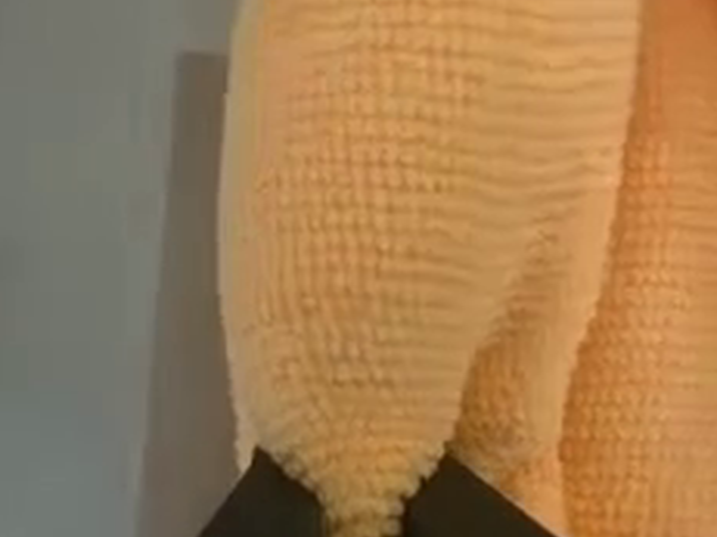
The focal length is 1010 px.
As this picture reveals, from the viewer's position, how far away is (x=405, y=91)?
0.312 ft

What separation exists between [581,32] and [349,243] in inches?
1.28

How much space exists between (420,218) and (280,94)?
0.018m

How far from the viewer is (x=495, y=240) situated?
0.097 meters

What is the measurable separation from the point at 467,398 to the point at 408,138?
26 mm

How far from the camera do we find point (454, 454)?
100mm

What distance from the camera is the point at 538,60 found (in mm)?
100

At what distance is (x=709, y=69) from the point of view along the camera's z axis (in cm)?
12.3

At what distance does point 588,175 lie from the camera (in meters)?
0.103

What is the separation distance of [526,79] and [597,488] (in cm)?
4.2

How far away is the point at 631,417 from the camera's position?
109 mm

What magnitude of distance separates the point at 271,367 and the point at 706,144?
59 mm

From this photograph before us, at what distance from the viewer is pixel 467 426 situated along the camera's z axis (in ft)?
0.327

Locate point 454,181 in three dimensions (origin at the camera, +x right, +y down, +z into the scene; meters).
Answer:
(0.009, -0.008, 0.095)

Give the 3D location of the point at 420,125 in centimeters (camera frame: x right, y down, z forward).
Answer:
(0.5, -1.3, 9.5)

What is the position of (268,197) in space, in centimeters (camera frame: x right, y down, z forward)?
(-0.9, -0.7, 9.5)

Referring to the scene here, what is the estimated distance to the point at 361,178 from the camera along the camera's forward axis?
93 mm

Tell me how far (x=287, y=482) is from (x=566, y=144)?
0.042m
